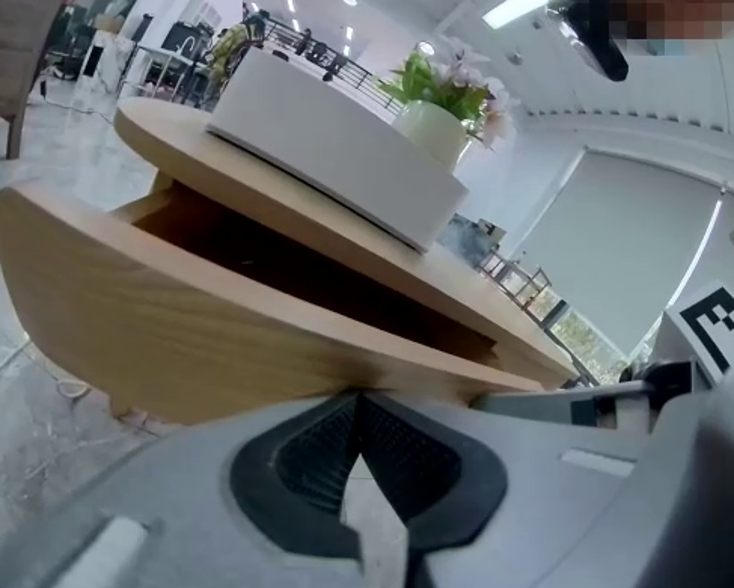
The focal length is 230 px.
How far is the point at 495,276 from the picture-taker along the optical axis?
2.579 metres

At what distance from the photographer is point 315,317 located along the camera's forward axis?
0.095 meters

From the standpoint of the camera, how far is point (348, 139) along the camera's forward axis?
168mm

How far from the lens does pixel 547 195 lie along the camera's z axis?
7.322 ft

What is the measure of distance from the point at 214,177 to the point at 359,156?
127 millimetres

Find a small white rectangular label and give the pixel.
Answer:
[89, 570]

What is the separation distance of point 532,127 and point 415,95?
406.6cm

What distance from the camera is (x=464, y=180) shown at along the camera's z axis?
11.874 feet

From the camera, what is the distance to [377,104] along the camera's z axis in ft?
20.954

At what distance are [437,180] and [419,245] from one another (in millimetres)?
68

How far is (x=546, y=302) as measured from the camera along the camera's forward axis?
204.9cm

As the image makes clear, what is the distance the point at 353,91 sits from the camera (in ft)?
20.086

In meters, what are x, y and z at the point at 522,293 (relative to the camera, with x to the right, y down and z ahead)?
(1.713, 0.012, 2.247)

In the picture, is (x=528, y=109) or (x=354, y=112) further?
(x=528, y=109)

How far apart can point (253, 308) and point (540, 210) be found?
10.850 ft

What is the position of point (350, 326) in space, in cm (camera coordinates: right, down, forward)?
(-0.7, 1.5, 10.3)

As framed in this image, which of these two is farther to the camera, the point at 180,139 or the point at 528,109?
the point at 528,109

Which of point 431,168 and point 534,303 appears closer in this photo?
point 431,168
